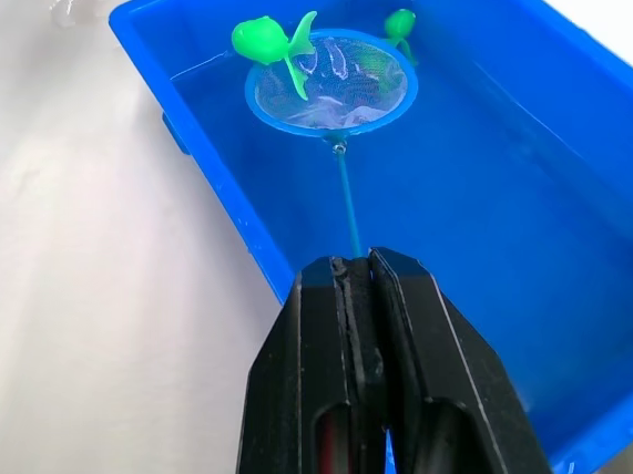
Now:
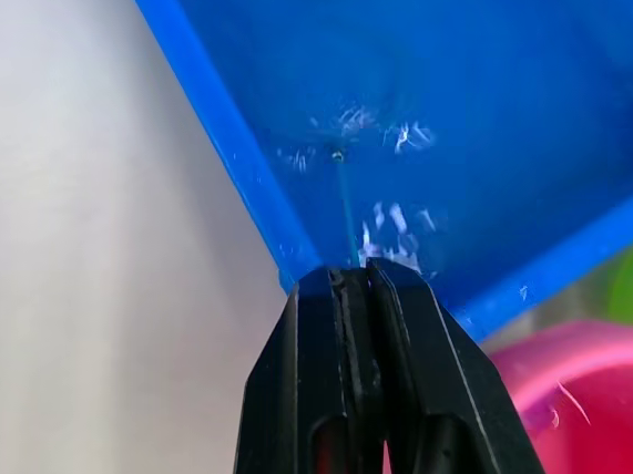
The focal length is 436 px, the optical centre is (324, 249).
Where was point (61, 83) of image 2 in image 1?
[172, 289]
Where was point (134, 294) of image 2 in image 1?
[228, 466]
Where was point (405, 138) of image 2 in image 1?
hidden
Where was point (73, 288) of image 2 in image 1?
[179, 463]
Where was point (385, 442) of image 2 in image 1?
on the gripper
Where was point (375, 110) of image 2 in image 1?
hidden
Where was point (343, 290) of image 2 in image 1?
on the gripper
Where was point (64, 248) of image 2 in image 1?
[172, 427]
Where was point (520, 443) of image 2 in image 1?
on the gripper
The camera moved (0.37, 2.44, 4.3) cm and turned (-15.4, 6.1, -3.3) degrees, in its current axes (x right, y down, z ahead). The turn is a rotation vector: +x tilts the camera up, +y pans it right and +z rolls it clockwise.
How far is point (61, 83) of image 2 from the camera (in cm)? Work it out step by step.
Match in image 1: (172, 289)
Lens distortion: small
Corrected for the turn = (172, 289) rotated by (15.4, -6.1, 3.3) degrees = (116, 159)
Shift in y = 159 - 83 = 76 px
Pixels from centre = 159 - 249 = -90 px
Depth = (focal length × move down - pixels from centre × move ahead) / shift = (436 × 2.44 - (-90) × 4.3) / 76 = (1063.84 - (-387)) / 76 = 1450.84 / 76 = 19.1 cm
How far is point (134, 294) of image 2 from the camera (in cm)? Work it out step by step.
Match in image 1: (228, 466)
Lens distortion: small
Corrected for the turn = (228, 466) rotated by (15.4, -6.1, 3.3) degrees = (180, 332)
Shift in x = 180 - 134 = 46 px
Pixels from centre = 180 - 324 = -144 px
Depth = (focal length × move right - pixels from centre × move ahead) / shift = (436 × 0.37 - (-144) × 4.3) / 46 = (161.32 - (-619.2)) / 46 = 780.52 / 46 = 17.0 cm
